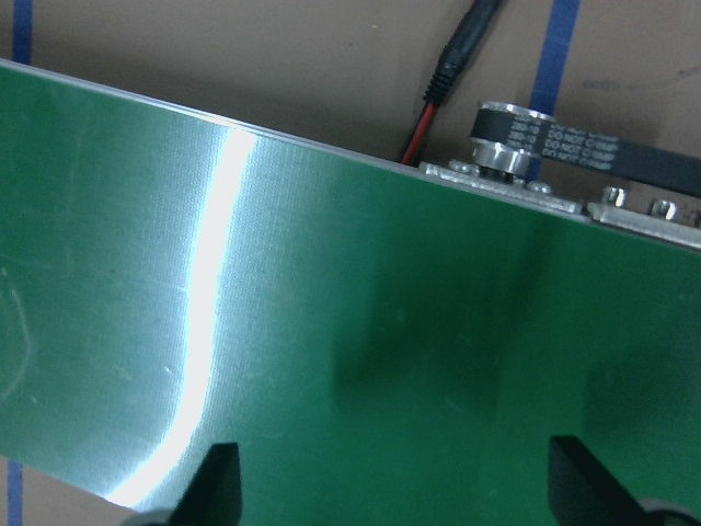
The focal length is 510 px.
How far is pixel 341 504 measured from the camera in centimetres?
17.8

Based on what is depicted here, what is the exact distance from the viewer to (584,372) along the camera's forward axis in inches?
6.06

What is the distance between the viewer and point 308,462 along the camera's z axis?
0.18 metres

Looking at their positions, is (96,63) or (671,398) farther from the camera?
(96,63)

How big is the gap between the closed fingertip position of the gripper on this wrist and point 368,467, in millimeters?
19

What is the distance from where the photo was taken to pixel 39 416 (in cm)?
19.6

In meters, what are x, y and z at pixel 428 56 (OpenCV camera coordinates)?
(0.030, -0.084, 0.209)

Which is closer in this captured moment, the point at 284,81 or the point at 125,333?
the point at 125,333

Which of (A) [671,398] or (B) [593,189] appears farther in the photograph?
(B) [593,189]

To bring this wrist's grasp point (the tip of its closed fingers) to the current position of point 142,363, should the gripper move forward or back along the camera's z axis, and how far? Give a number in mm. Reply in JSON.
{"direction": "forward", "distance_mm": 23}

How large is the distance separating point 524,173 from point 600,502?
0.10 meters

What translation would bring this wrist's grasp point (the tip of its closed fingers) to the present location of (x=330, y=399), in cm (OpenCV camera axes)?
(-2.0, -1.3, 1.2)

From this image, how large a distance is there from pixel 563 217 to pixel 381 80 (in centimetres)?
10.6

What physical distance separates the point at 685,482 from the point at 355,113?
17.9cm

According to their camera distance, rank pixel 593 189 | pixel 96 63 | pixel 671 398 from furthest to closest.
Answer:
pixel 96 63 > pixel 593 189 > pixel 671 398

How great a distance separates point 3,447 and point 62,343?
0.06 m

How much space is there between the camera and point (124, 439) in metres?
0.19

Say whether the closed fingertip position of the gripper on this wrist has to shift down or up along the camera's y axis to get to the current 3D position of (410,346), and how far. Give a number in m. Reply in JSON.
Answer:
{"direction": "up", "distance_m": 0.032}

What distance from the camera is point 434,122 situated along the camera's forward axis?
21.3 centimetres

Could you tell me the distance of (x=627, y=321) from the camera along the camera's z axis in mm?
149

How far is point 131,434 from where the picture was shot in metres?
0.19

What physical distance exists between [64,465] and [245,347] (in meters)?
0.10

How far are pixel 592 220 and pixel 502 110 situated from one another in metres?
0.05

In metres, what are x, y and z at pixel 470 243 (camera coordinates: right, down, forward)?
(0.034, -0.005, 0.152)

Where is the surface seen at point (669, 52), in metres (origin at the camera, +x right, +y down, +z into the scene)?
(0.120, -0.080, 0.193)

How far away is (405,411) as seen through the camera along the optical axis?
167mm

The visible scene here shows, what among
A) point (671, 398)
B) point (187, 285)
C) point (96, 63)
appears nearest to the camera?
point (671, 398)
